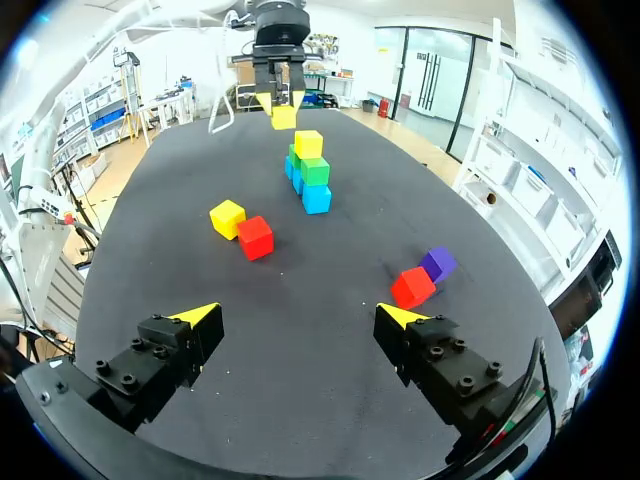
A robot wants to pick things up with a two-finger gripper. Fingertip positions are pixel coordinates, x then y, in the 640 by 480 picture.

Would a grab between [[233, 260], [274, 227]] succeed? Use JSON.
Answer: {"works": true}

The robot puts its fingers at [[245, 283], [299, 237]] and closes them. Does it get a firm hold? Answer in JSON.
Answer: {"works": false, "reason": "slips"}

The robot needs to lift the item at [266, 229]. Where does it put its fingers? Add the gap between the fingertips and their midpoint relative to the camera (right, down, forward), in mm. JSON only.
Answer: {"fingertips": [[232, 251], [277, 234]], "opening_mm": 53, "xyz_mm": [-55, 10, 224]}

